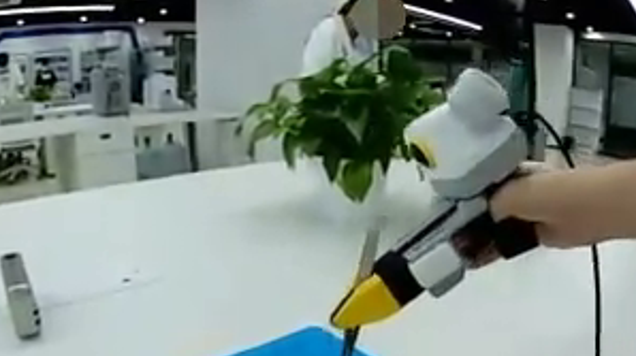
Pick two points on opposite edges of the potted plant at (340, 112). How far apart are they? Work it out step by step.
True span ~ 21.5 cm
Endpoints: (308, 77), (388, 165)
Apparent span = sqrt((388 - 308)**2 + (165 - 77)**2) = 119 px
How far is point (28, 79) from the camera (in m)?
4.767
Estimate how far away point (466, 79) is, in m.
0.271
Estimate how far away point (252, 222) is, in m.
0.854
